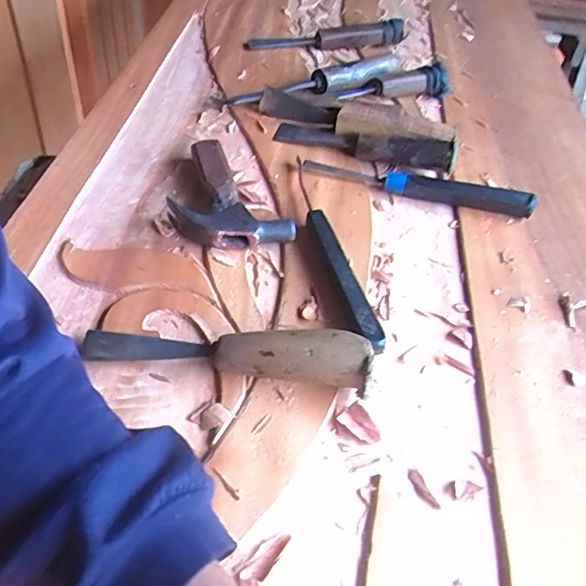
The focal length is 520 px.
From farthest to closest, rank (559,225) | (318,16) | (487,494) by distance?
(318,16) > (559,225) > (487,494)

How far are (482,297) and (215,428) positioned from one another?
0.818 ft

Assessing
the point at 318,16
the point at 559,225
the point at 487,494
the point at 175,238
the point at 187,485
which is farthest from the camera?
the point at 318,16

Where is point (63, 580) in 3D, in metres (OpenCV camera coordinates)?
(-0.101, 0.126, 0.228)

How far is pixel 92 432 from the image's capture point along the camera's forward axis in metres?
0.26

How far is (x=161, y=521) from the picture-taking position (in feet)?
0.77

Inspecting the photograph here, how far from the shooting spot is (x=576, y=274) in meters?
0.47

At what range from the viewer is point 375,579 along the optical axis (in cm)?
29.6

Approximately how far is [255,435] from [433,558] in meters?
0.13

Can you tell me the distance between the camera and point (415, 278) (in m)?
0.45

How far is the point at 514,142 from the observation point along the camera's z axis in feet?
2.12

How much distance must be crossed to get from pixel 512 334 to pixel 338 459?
7.10 inches

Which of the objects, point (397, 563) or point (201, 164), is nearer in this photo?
point (397, 563)

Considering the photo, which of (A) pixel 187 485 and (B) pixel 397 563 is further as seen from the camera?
(B) pixel 397 563

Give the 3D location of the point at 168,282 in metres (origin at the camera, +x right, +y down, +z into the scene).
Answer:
(-0.102, -0.009, 0.425)

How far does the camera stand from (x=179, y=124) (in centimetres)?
58.1

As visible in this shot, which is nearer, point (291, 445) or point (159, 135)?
point (291, 445)

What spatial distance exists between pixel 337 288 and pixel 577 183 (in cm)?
32.5

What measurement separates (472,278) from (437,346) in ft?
0.28

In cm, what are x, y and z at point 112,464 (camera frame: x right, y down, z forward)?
(-8.6, 8.1, 24.6)

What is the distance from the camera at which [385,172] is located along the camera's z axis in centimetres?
54.5

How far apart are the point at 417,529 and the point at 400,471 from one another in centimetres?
3.8

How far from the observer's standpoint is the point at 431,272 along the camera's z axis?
462mm
